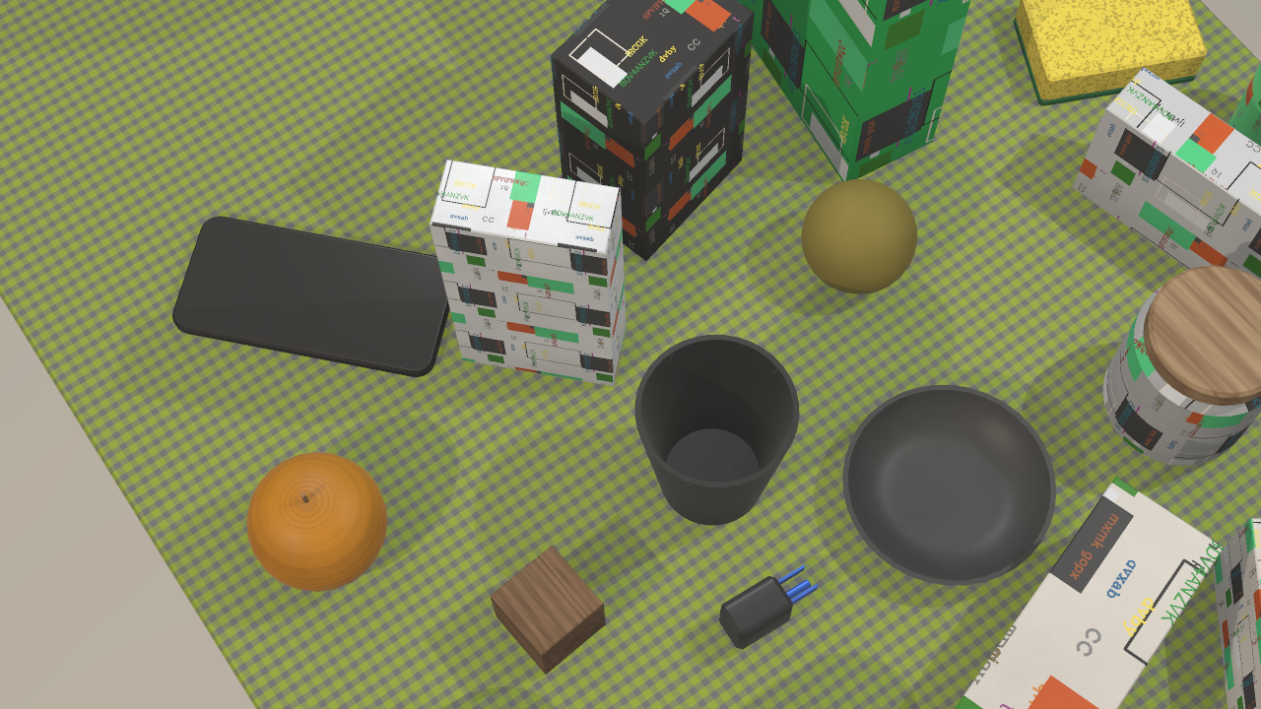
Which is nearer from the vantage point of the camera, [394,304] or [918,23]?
[918,23]

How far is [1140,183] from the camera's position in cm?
107.5

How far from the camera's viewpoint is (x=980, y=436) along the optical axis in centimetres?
105.9

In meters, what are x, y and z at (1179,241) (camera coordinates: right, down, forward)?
(0.321, -0.066, 1.090)

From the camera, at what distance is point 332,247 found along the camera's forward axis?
1111mm

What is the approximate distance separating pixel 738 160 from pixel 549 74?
0.13m

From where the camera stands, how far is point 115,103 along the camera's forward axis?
1162 millimetres

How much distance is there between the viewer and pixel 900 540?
1037 mm

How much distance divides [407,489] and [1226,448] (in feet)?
1.51

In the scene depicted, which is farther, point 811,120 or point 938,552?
point 811,120

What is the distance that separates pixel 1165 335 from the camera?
979 millimetres

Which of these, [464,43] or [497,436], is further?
[464,43]

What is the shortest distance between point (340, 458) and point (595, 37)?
264mm

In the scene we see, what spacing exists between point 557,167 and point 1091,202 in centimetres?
32.4

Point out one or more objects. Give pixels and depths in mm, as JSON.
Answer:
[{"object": "box", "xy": [654, 106], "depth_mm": 969}]

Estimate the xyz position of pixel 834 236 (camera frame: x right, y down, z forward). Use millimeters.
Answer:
(115, -66, 1052)

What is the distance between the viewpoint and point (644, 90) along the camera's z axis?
0.97m

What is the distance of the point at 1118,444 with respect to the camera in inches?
41.86
